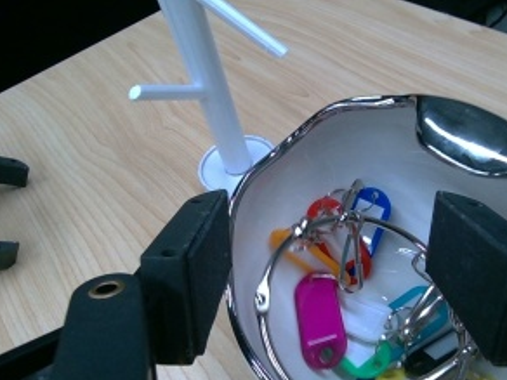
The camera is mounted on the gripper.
To grasp the magenta tag, the gripper must open about two centimetres.
In real life, the magenta tag is about four centimetres long.
Of the white stand at (237, 151) and the magenta tag, the camera is closer to the magenta tag.
